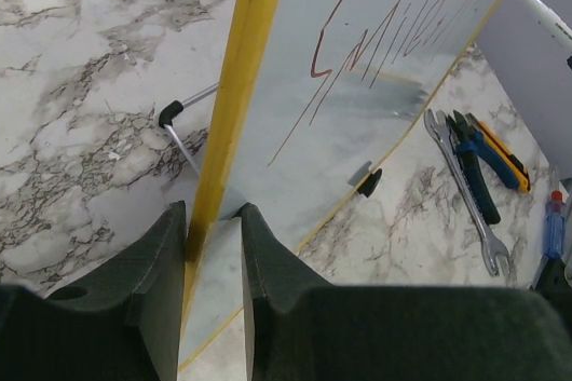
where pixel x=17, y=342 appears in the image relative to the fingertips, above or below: below
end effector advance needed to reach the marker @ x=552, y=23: 16.5 cm
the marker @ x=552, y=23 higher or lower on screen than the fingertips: higher
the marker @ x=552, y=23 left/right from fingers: 21.7 cm right
